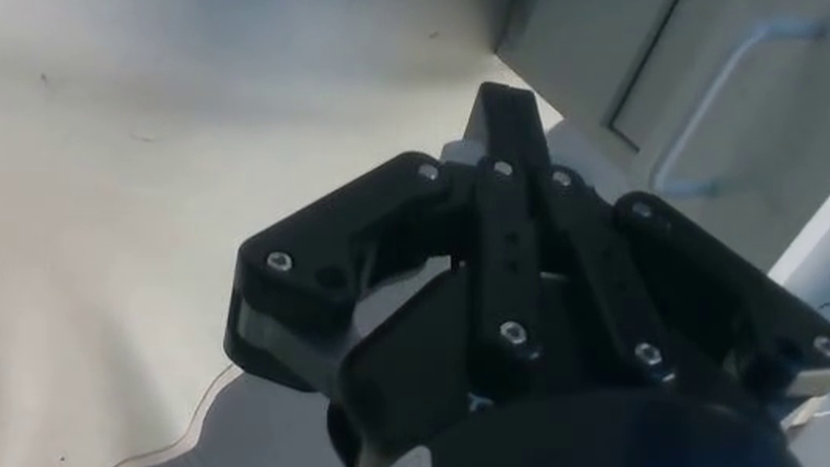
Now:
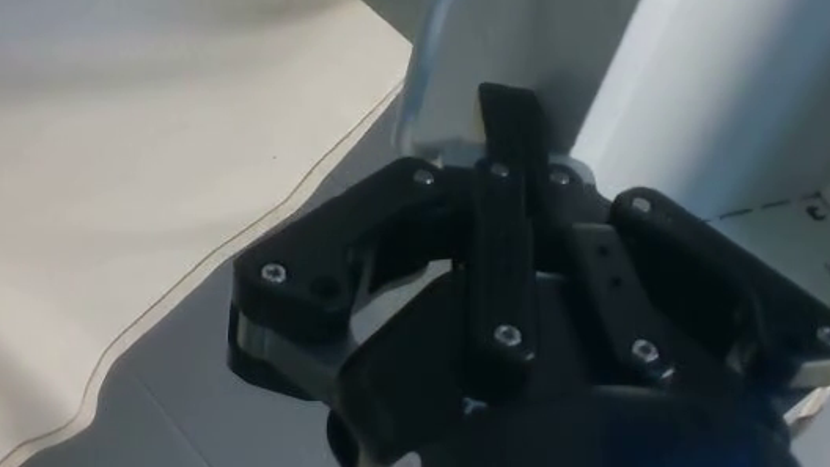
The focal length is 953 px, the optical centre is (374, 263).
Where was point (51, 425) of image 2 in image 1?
[158, 444]
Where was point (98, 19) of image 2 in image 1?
[299, 61]
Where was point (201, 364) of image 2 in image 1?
[241, 417]
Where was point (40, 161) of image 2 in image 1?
[218, 185]
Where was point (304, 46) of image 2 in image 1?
[450, 109]
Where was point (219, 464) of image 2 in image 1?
out of view
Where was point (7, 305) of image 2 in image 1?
[152, 320]
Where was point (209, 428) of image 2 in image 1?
out of view
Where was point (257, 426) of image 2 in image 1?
out of view
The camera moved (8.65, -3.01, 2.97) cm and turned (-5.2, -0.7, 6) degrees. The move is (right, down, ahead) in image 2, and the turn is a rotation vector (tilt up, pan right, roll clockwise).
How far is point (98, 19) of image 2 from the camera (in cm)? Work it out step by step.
Match in image 1: (299, 61)
Lens distortion: small
Without the rotation = (299, 61) rotated by (5.2, 0.7, -6) degrees = (283, -22)
Shift in x = 283 − 98 = 185 px
Pixels from centre = 283 − 374 = -91 px
Depth = (focal length × move right − pixels from centre × move ahead) / shift = (953 × 8.65 − (-91) × 2.97) / 185 = (8243.45 − (-270.27)) / 185 = 8513.72 / 185 = 46.0 cm
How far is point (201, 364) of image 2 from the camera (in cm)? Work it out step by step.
Match in image 1: (241, 417)
Lens distortion: small
Without the rotation = (241, 417) rotated by (5.2, 0.7, -6) degrees = (266, 342)
Shift in x = 266 − 201 = 65 px
Pixels from centre = 266 − 374 = -108 px
Depth = (focal length × move right − pixels from centre × move ahead) / shift = (953 × 8.65 − (-108) × 2.97) / 65 = (8243.45 − (-320.76)) / 65 = 8564.21 / 65 = 131.8 cm
